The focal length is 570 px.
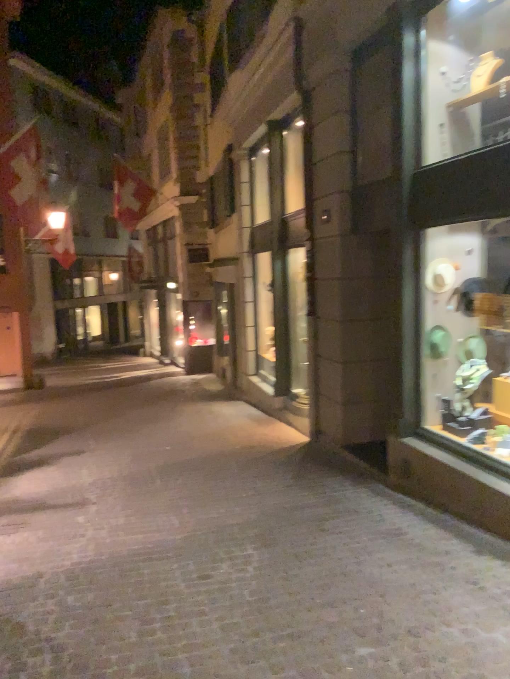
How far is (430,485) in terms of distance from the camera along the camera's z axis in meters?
4.69

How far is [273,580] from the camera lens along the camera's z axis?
3451 mm

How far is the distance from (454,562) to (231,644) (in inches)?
60.7

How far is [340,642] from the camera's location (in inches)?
110

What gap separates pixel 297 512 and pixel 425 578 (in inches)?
55.5

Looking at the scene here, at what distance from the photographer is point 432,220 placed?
4676 mm

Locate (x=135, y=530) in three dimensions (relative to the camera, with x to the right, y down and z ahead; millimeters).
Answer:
(-913, 1532, 4371)

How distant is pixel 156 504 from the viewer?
16.2 ft

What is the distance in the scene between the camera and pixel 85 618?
3.12m

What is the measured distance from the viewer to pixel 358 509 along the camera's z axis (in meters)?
4.60

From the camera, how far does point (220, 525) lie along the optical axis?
4414mm

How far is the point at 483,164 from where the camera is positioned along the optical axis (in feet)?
13.6

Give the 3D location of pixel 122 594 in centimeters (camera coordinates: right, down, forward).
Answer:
(-79, 157, 338)

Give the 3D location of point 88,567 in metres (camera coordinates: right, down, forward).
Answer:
(-1.10, 1.57, 3.77)
